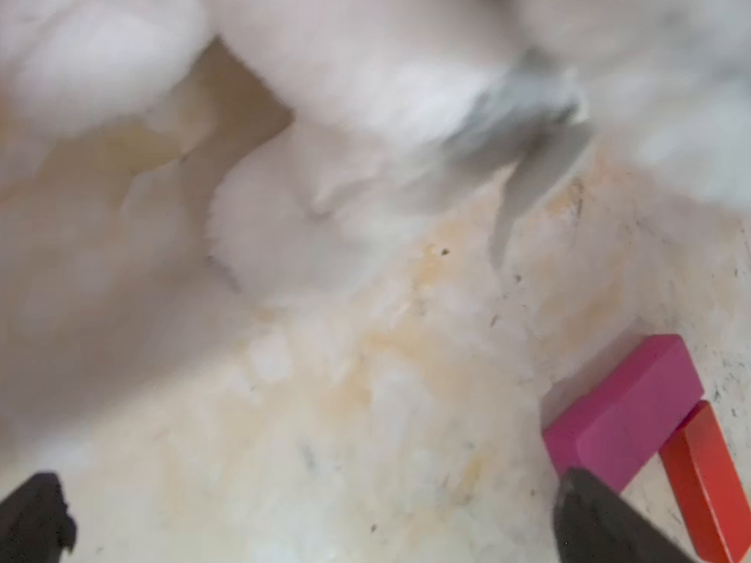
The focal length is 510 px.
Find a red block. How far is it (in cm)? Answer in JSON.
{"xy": [721, 524], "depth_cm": 22.4}
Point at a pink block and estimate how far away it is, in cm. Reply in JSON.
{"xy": [620, 423], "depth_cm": 20.6}
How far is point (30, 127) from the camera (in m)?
0.147
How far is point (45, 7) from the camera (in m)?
0.125
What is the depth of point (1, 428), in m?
0.129
